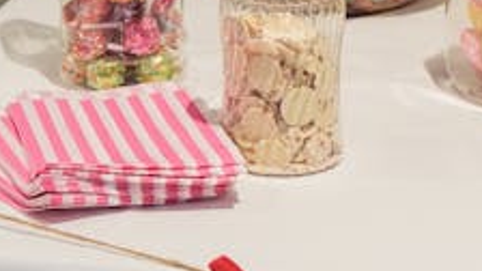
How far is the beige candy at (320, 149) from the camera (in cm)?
158.9
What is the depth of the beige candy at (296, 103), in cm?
158.2
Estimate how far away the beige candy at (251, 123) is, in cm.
158.7
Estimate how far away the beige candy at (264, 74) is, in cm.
158.0
